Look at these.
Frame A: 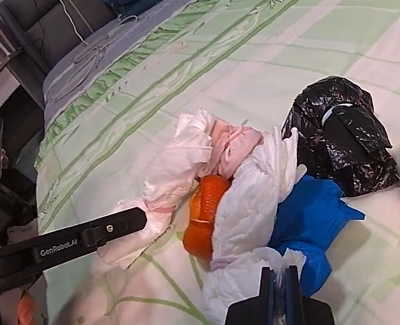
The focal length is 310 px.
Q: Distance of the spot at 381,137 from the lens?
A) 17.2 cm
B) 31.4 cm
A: A) 17.2 cm
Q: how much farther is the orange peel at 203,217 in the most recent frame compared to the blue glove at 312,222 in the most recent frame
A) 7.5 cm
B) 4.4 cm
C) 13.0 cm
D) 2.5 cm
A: B) 4.4 cm
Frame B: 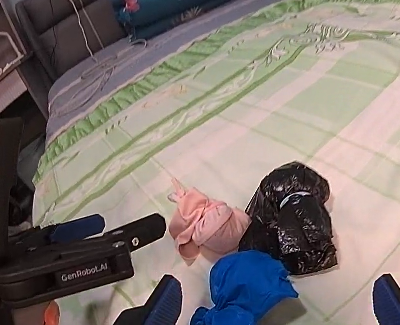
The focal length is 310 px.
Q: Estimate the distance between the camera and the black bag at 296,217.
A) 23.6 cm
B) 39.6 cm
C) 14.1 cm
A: A) 23.6 cm
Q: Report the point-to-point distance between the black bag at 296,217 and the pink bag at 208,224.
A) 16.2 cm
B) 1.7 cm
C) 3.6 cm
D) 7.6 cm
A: D) 7.6 cm
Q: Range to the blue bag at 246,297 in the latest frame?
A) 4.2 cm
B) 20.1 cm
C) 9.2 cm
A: B) 20.1 cm
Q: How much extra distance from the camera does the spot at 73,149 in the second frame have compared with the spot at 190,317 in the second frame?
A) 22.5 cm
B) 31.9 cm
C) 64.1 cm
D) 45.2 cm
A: D) 45.2 cm
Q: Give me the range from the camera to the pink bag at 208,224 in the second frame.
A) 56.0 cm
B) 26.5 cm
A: B) 26.5 cm
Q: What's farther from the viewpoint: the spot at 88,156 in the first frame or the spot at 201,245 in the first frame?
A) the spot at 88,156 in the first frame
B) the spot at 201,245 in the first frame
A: A) the spot at 88,156 in the first frame
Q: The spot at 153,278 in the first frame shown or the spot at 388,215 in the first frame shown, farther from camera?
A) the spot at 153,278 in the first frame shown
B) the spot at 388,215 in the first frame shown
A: A) the spot at 153,278 in the first frame shown
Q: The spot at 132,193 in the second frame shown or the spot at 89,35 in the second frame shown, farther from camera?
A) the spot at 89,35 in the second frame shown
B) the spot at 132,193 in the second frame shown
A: A) the spot at 89,35 in the second frame shown
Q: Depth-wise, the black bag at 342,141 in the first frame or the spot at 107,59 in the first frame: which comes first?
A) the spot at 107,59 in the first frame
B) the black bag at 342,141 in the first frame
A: B) the black bag at 342,141 in the first frame
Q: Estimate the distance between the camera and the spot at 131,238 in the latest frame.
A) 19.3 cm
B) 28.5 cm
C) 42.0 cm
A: A) 19.3 cm
